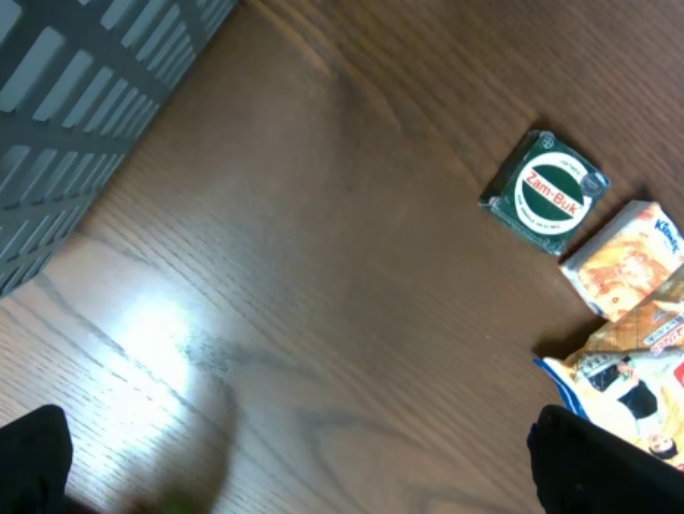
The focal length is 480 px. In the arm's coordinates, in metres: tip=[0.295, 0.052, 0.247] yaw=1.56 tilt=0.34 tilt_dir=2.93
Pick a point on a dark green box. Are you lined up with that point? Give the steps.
Dark green box: at (543, 193)
Where the gripper would land: (271, 269)
Gap right in the image ≈ 0.186 m
Gap up in the image ≈ 0.056 m
Image right, in the arm's axes = (cos(yaw), sin(yaw)) = (cos(1.56), sin(1.56)) = (0.011, 1.000)
Image up, in the arm's axes = (-sin(yaw), cos(yaw)) = (-1.000, 0.011)
Move = gap right × image right + gap up × image up = 0.186 × (0.011, 1.000) + 0.056 × (-1.000, 0.011) = (-0.054, 0.187) m
Target = tip + move = (0.295, 0.052) + (-0.054, 0.187) = (0.241, 0.239) m
Length of the move = √((-0.054)² + 0.187²) = 0.195 m
Lined up (within 0.02 m)? 0.195 ≥ 0.02, so no
